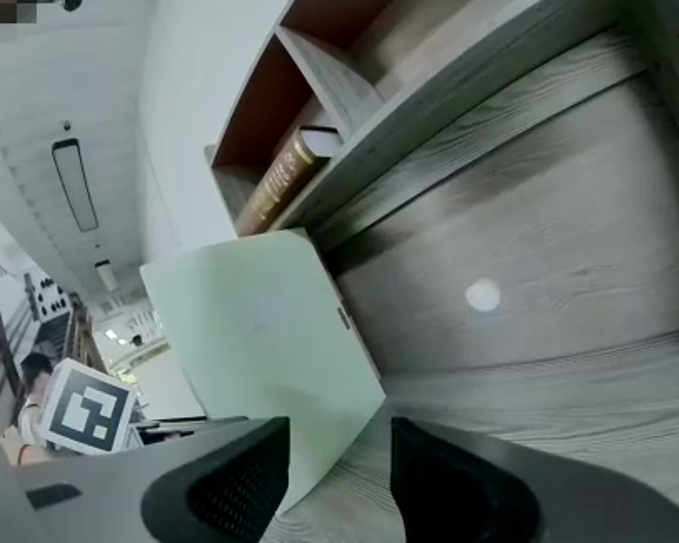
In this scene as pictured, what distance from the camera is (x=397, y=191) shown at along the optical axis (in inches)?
13.85

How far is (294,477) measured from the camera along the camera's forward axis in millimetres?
239

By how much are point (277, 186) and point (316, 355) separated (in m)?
0.229

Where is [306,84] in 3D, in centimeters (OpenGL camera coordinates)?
(-5.5, 31.9, -38.1)

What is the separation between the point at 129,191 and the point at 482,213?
3.216m

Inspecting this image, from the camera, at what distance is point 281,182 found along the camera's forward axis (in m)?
0.295

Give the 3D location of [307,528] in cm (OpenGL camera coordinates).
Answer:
(-3.2, -26.0, -18.0)

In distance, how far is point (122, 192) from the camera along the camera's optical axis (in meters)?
2.175

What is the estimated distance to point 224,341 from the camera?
268 mm

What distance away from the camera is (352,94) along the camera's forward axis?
0.930 ft

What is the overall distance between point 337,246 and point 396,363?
0.253 meters

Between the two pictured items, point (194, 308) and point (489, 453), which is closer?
point (489, 453)

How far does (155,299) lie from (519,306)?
0.440m

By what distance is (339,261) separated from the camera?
48.8 cm

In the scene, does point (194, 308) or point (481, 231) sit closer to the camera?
point (194, 308)

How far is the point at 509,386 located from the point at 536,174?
25.8 centimetres

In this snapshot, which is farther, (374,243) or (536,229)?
(374,243)

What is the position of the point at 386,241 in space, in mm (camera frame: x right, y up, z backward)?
(75, 49, -403)

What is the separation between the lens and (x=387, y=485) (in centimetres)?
20.6

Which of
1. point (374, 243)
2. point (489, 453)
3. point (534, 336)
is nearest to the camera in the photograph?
point (489, 453)

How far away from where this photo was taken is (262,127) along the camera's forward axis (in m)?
0.439

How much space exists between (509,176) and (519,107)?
0.256 feet

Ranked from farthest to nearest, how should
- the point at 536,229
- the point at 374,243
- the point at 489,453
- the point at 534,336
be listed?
the point at 374,243 → the point at 534,336 → the point at 536,229 → the point at 489,453
